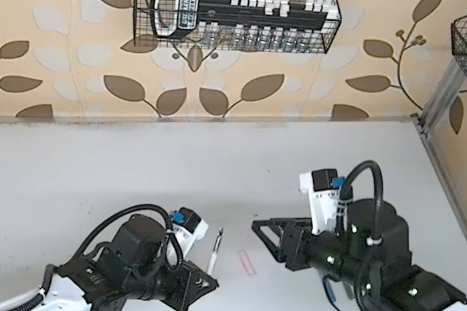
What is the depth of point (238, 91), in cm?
119.9
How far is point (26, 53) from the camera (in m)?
1.113
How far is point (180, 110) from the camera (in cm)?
124.4
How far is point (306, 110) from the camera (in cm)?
124.1
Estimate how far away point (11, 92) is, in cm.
119.9
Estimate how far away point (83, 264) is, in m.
0.656
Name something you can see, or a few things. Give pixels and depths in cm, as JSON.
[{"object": "pink pen cap", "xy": [247, 263], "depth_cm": 96.9}, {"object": "black white tool in basket", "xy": [177, 7], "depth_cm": 84.7}]
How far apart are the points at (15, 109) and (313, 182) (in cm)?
82.5
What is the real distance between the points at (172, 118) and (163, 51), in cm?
19.2
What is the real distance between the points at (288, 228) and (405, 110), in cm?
73.2
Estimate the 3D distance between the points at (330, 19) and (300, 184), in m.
0.324
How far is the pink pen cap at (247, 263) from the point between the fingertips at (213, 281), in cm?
17.9
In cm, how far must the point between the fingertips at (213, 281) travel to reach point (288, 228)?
17.9
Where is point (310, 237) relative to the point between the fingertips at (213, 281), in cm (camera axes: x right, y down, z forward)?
12.4, -9.0, -11.9
